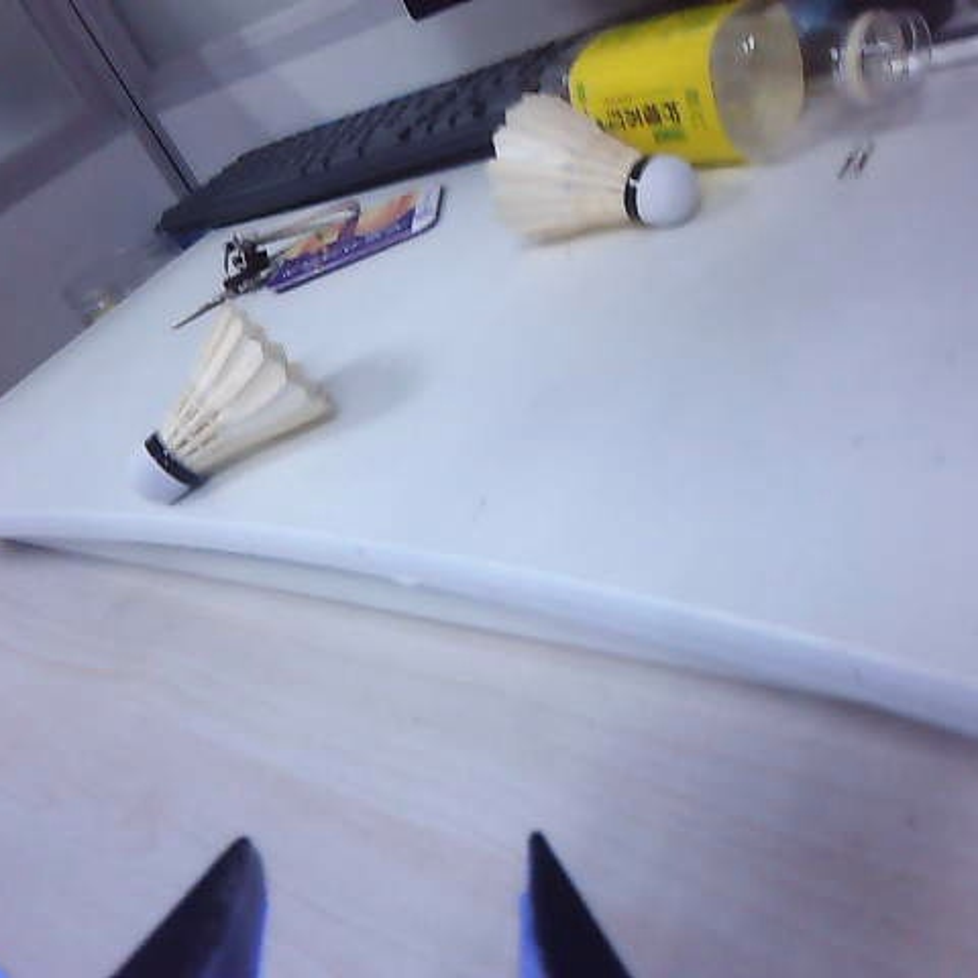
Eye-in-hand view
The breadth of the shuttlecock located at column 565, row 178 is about 2 inches.
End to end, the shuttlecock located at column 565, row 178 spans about 3 inches.
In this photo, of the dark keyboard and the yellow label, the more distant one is the dark keyboard.
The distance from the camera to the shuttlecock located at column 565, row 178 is 15 inches.
